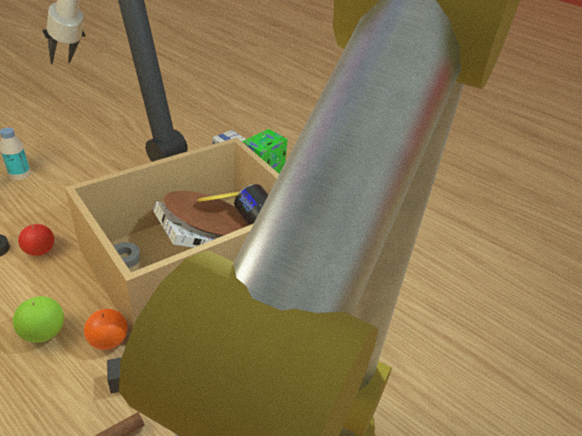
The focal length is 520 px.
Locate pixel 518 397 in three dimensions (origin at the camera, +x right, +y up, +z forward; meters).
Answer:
(0.421, -0.332, 0.948)

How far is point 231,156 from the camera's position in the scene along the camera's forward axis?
1.25 metres

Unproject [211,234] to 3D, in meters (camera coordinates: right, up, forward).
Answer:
(-0.160, -0.034, 1.049)

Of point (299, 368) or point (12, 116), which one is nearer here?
point (299, 368)

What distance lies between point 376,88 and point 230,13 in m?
2.26

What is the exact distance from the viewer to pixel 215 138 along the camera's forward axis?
1.32 m

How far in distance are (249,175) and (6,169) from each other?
617mm

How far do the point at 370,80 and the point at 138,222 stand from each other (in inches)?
37.32

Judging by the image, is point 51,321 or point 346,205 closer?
point 346,205

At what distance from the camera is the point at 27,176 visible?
1332 millimetres

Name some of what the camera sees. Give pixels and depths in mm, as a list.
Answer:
- bottle (14, 154): 1276 mm
- plate (205, 213): 1125 mm

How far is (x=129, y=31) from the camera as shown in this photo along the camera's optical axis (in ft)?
3.50

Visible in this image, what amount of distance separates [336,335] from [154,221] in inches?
39.26

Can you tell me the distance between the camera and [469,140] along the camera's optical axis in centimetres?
167.2

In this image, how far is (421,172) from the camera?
463 mm

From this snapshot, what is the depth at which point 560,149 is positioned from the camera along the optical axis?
167.8cm

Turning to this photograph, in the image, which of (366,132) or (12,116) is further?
(12,116)

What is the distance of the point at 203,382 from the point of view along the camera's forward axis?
10.81 inches
